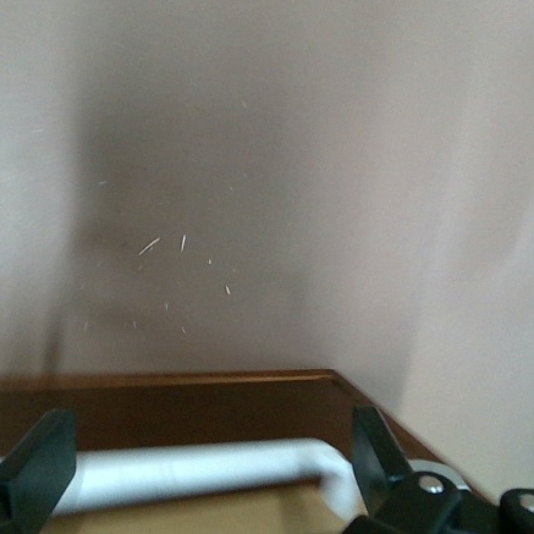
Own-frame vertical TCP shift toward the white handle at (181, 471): down
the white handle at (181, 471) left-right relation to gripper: left
